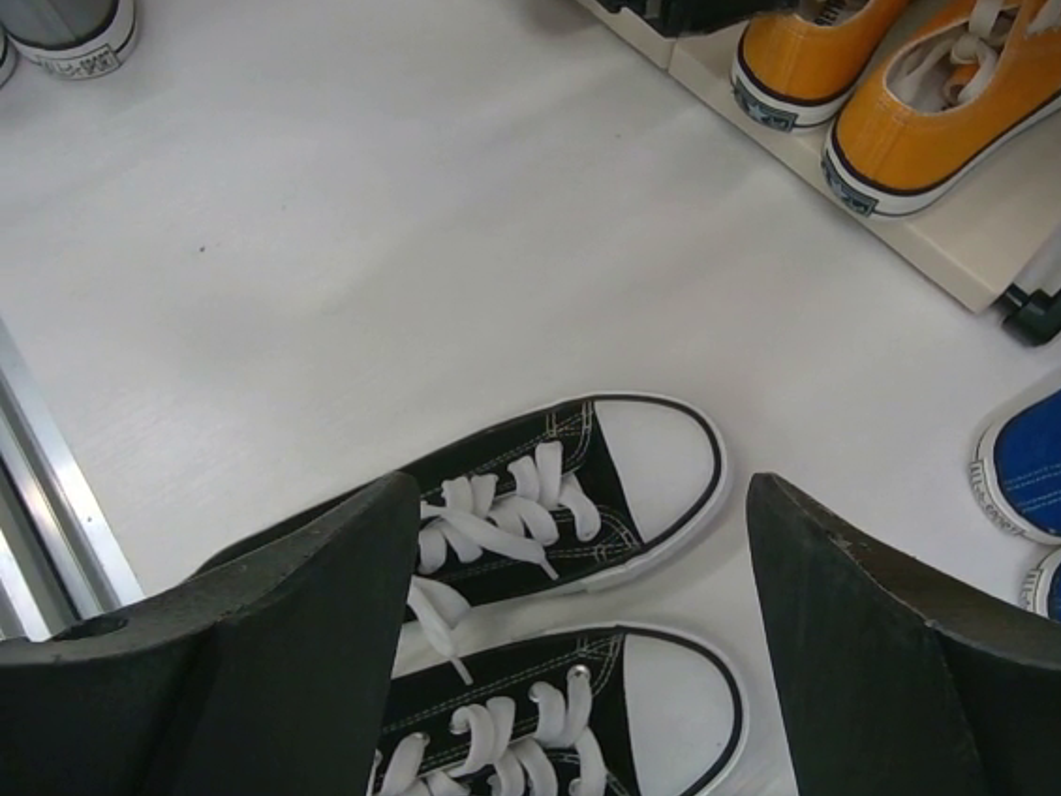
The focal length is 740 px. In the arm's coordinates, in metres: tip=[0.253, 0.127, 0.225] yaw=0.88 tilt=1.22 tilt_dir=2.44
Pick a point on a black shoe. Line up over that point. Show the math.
Black shoe: at (594, 733)
Where the gripper would land: (565, 583)
Offset right in the picture ≈ 0.012 m
Offset up in the picture ≈ -0.058 m
Picture right, in the arm's axes = (cos(yaw), sin(yaw)) = (cos(0.88), sin(0.88)) = (0.637, 0.771)
Picture up, in the arm's axes = (-sin(yaw), cos(yaw)) = (-0.771, 0.637)
Move = offset right · picture right + offset up · picture up = 0.012 · (0.637, 0.771) + (-0.058) · (-0.771, 0.637) = (0.052, -0.028) m
New position = tip + move = (0.253, 0.127) + (0.052, -0.028) = (0.305, 0.099) m
Distance to move = √(0.052² + (-0.028)²) = 0.059 m
Lined up before the move (within 0.02 m)? 0.059 ≥ 0.02, so no
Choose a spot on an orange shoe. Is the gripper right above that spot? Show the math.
Orange shoe: at (1037, 30)
Where the gripper would land: (565, 583)
Offset right in the picture ≈ 0.223 m
Offset up in the picture ≈ 0.257 m
Picture right, in the arm's axes = (cos(yaw), sin(yaw)) = (cos(0.88), sin(0.88)) = (0.637, 0.771)
Picture up, in the arm's axes = (-sin(yaw), cos(yaw)) = (-0.771, 0.637)
Move = offset right · picture right + offset up · picture up = 0.223 · (0.637, 0.771) + 0.257 · (-0.771, 0.637) = (-0.056, 0.336) m
New position = tip + move = (0.253, 0.127) + (-0.056, 0.336) = (0.197, 0.463) m
Distance to move = √((-0.056)² + 0.336²) = 0.341 m
Lined up (within 0.02 m)? 0.341 ≥ 0.02, so no
